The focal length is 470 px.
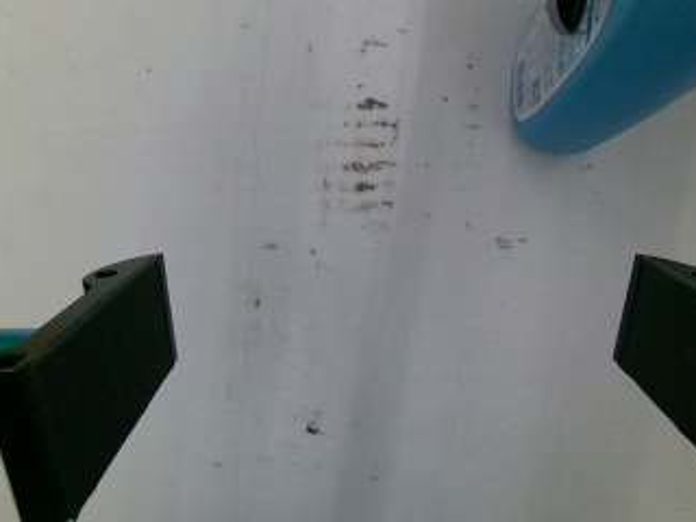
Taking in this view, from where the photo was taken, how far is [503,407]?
9.82 inches

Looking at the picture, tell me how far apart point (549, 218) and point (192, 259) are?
195mm

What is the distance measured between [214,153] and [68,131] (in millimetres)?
88

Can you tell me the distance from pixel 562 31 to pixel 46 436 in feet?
0.618

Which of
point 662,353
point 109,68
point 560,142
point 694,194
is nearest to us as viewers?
point 662,353

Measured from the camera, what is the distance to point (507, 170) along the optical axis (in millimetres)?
250

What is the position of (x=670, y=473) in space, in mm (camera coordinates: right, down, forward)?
(168, 110, 242)

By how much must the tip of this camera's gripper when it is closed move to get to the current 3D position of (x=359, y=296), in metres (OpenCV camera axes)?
(-0.004, 0.012, 0.143)

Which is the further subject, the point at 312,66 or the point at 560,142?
the point at 312,66

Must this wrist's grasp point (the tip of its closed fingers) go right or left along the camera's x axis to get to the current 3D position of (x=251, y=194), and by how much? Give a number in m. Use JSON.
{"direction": "left", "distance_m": 0.064}

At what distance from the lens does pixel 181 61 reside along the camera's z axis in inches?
10.49

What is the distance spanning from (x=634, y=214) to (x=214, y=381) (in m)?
0.243

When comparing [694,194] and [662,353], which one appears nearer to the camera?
[662,353]

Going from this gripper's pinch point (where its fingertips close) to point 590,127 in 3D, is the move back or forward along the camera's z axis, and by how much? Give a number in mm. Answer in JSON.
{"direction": "forward", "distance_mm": 67}

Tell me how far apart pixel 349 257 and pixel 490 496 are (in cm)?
14.9

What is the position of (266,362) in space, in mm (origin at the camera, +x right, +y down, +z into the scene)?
(-45, 56, 261)

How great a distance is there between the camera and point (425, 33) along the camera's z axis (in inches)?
10.00

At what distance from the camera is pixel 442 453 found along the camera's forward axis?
0.828 feet

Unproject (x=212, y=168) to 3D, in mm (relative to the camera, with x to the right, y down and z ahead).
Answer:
(-76, -52, 264)

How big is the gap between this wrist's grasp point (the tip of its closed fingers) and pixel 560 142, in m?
0.138

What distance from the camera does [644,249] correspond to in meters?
0.243

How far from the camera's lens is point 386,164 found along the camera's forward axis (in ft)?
0.838

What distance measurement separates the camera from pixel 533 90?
0.661 ft

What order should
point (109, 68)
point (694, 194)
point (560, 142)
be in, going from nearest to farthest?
point (560, 142) → point (694, 194) → point (109, 68)

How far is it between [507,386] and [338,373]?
0.091 m

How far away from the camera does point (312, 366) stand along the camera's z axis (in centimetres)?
25.8

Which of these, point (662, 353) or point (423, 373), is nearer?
point (662, 353)
